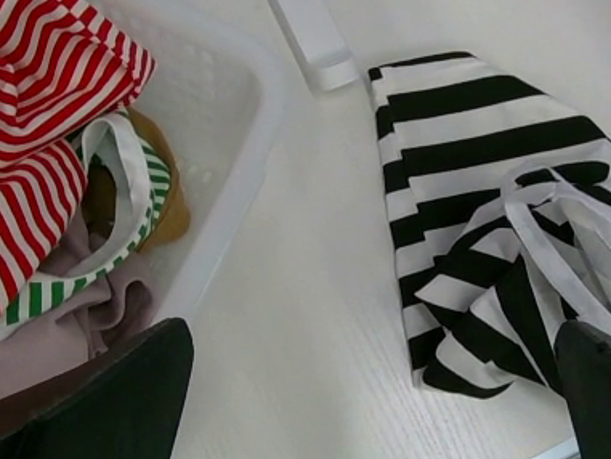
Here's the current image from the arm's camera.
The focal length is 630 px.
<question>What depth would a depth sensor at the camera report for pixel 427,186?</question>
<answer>0.412 metres</answer>
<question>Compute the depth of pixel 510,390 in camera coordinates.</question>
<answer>0.379 metres</answer>
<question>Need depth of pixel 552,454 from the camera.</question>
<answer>0.368 metres</answer>
